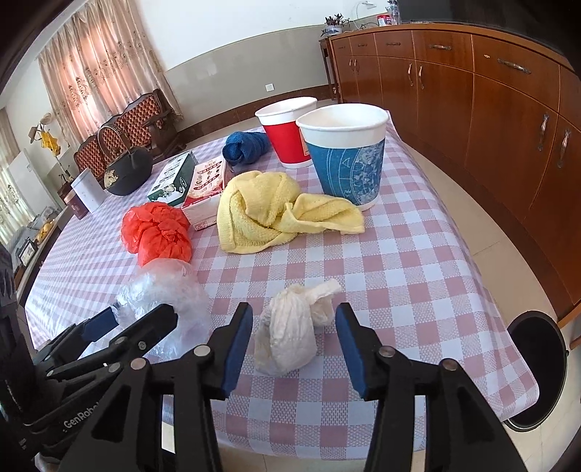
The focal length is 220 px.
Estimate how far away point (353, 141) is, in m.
0.14
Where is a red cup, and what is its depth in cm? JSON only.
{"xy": [279, 117], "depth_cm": 21.1}
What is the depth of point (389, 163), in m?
0.23
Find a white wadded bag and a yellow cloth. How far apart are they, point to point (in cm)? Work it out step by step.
White wadded bag: pixel (285, 345), depth ≈ 10.4 cm
Yellow cloth: pixel (263, 210), depth ≈ 16.5 cm
Difference in the image plane ≈ 7.9 cm
Depth difference = 16.5 − 10.4 = 6.1 cm
Total distance = √(difference in the image plane² + depth difference²) = √(7.9² + 6.1²) = 10.0 cm
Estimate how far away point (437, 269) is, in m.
0.14
